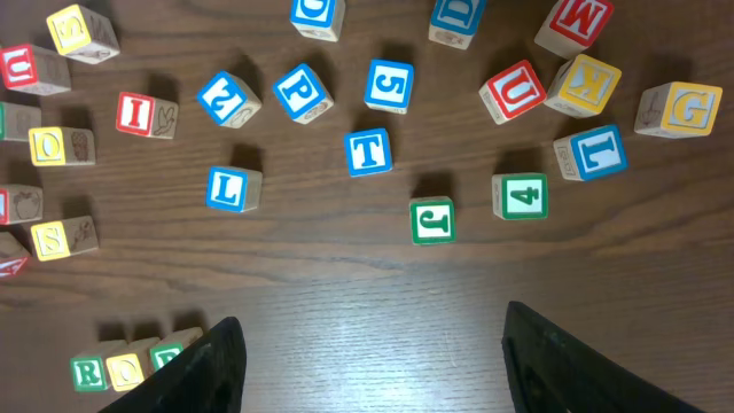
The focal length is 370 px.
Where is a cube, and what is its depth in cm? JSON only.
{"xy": [679, 104], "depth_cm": 23.3}
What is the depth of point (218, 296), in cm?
32.0
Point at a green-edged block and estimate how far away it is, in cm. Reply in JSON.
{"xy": [518, 188], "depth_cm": 25.1}
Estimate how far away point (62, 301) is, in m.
0.341
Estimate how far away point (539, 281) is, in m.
0.285
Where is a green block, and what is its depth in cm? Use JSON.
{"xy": [431, 210], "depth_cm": 25.9}
